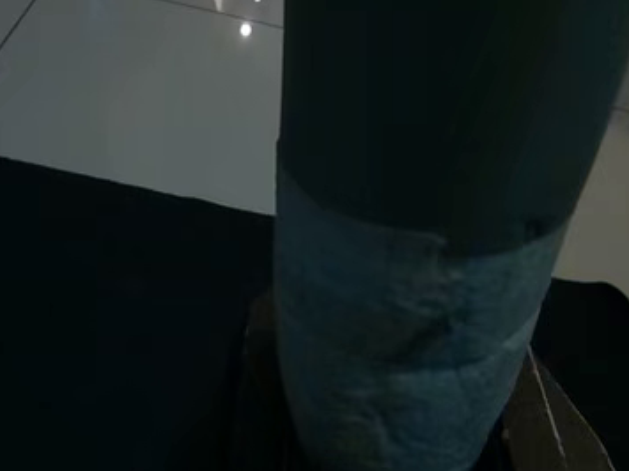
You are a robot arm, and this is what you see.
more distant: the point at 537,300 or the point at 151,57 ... point at 151,57
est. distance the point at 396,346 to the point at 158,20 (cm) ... 101
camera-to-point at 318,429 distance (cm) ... 7
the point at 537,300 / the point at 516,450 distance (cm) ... 2
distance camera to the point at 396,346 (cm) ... 6
